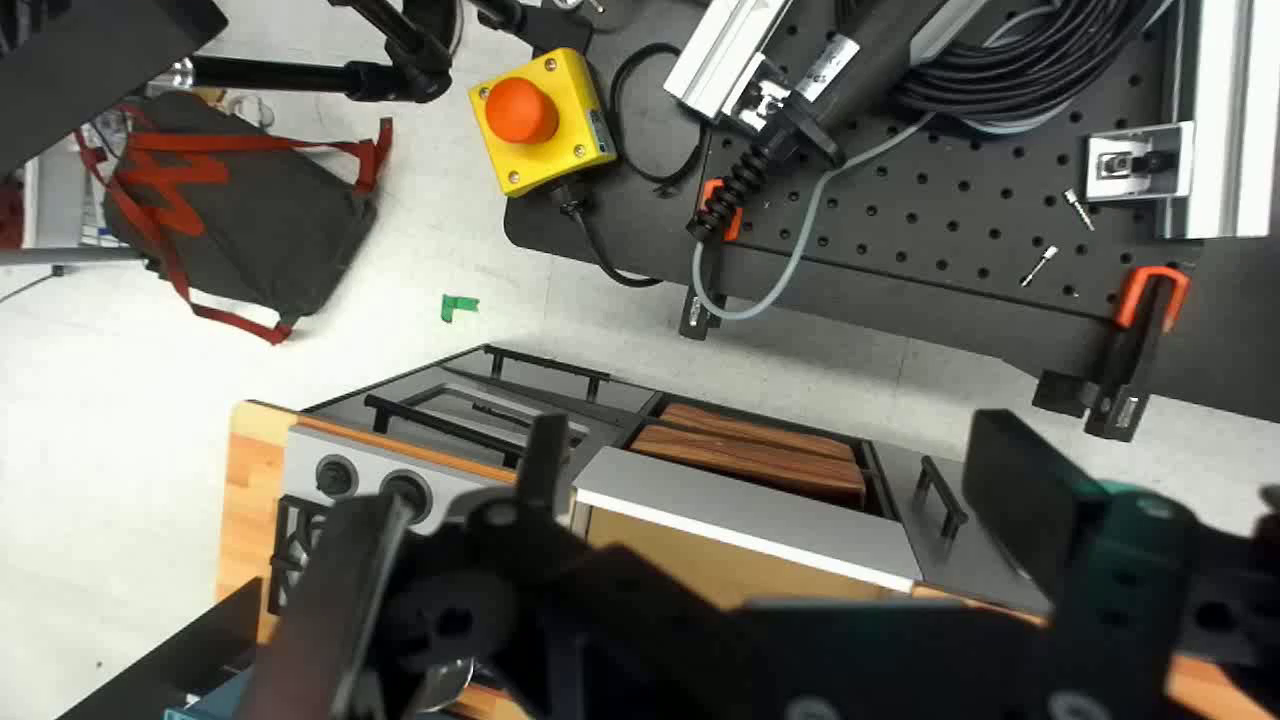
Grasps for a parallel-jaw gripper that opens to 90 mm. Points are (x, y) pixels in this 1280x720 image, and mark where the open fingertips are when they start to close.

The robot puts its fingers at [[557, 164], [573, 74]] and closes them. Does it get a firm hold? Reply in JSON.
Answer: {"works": false, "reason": "slips"}

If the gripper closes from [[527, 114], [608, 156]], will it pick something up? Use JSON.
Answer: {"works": false, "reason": "finger_hits_object"}

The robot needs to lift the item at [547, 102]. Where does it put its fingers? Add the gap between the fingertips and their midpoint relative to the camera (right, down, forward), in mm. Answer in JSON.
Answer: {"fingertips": [[522, 59], [526, 162]], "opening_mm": 65, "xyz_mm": [-79, -168, 492]}

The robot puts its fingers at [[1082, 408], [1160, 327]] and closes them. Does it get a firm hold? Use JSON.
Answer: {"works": false, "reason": "too_narrow"}

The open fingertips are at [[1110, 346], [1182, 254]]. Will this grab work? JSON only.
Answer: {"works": false, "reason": "finger_hits_object"}

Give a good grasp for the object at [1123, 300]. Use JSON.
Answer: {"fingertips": [[1081, 344], [1162, 366]]}

